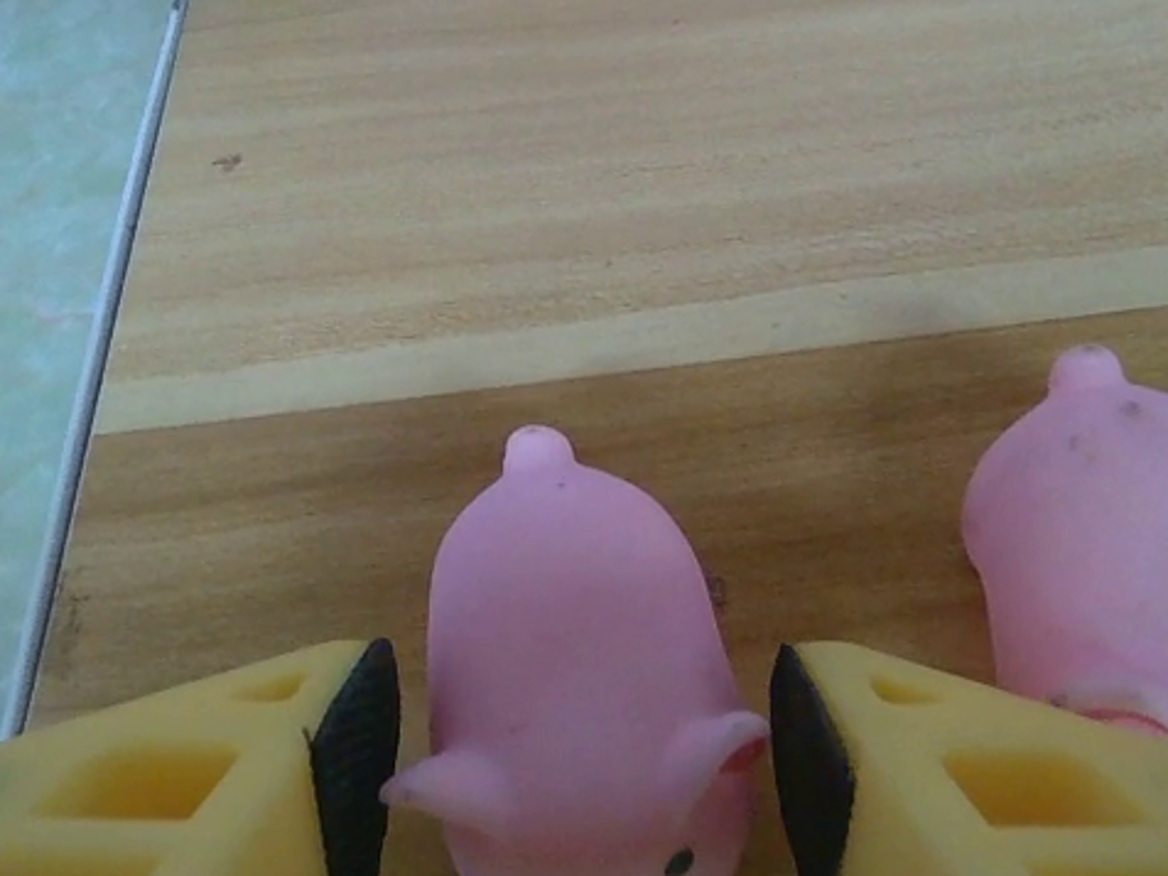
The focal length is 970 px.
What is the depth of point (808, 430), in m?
0.12
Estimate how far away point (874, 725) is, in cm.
7.4
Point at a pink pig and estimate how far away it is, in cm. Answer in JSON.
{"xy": [599, 744], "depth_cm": 7.9}
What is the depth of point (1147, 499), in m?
0.09
